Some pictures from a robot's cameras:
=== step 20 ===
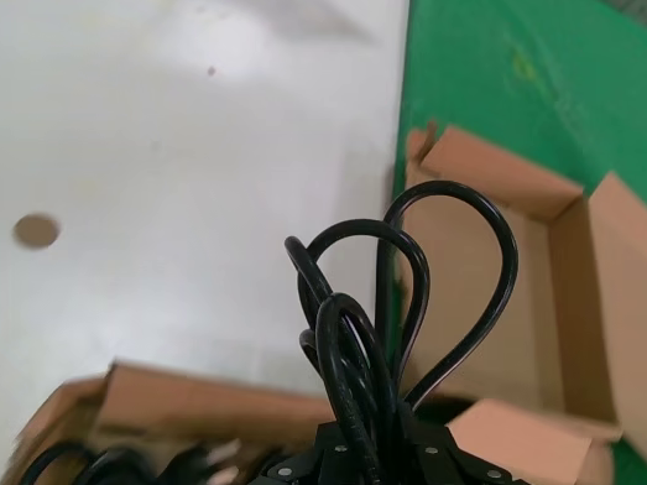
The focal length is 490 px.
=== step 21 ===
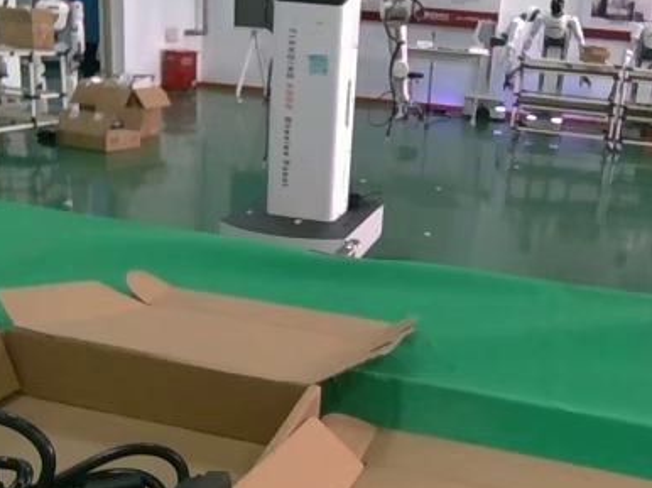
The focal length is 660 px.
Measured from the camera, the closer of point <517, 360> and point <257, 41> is point <517, 360>.
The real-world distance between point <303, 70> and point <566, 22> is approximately 4151 mm.
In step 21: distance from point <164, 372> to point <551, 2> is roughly 6286 mm
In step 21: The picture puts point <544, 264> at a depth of 3063 mm.
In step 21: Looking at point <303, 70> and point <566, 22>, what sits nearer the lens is point <303, 70>.
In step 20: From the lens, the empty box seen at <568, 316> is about 458 mm away.
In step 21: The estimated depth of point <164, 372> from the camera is 490 mm.
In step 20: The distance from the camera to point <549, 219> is 516 mm.
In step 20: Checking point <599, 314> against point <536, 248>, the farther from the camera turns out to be point <536, 248>.
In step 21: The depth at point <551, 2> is 5882 mm.
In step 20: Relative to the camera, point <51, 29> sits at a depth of 406 mm.
